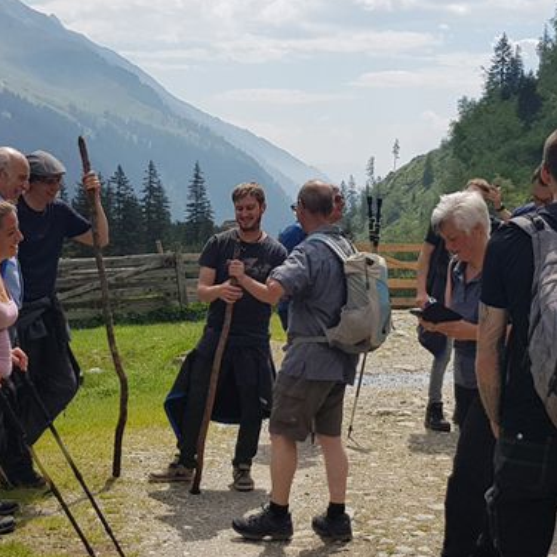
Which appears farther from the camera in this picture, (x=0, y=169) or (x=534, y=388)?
(x=0, y=169)

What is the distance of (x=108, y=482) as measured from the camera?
8828 mm

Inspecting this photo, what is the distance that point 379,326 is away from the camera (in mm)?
6616

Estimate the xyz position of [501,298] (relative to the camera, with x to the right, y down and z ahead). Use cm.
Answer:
(98, 9, 398)

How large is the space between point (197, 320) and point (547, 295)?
23.2 meters

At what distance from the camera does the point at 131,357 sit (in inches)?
745

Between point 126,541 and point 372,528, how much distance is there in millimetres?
1962

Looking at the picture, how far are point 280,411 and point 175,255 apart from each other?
68.5 ft

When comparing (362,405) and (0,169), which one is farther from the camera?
(362,405)

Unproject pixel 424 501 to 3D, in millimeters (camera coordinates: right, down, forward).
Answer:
(1315, 2010, 8098)

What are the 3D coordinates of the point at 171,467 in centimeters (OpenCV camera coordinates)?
(-105, 185, 889)

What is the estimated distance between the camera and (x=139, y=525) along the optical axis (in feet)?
24.7

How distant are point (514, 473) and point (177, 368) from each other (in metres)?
13.8

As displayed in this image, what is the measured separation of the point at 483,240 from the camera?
5.71m

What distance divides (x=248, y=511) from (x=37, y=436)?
206cm

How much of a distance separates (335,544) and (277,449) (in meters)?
0.88

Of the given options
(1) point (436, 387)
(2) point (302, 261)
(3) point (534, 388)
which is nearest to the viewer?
(3) point (534, 388)

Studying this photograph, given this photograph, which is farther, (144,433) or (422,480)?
(144,433)

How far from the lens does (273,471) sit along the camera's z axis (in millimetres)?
6835

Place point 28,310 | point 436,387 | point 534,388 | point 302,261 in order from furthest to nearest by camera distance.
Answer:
point 436,387, point 28,310, point 302,261, point 534,388

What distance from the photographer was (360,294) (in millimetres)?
6602

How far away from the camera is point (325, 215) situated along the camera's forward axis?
22.6 feet

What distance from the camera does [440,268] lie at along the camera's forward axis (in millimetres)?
10314
